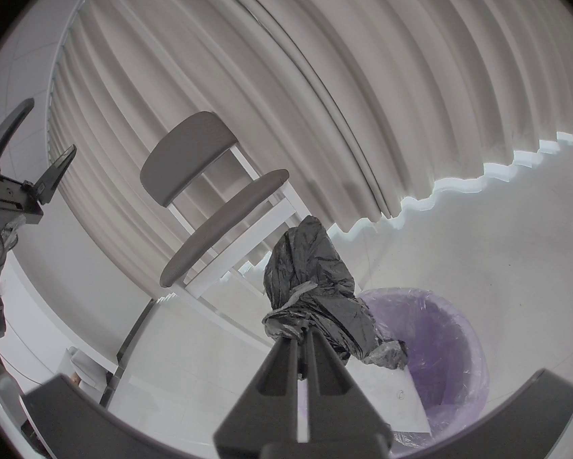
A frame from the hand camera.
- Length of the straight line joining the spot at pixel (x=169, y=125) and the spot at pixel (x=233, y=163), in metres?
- About 0.372 m, straight-line.
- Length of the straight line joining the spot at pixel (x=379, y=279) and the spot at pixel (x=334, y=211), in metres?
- About 0.337 m, straight-line.
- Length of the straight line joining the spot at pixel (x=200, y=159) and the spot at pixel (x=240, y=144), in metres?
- About 0.168 m, straight-line.
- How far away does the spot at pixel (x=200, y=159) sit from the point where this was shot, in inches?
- Somewhere near 23.5 in.
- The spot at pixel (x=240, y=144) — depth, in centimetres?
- The spot at pixel (x=240, y=144) sits about 65.9 cm away.
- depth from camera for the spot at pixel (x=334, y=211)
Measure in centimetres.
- 73.4 cm, roughly.
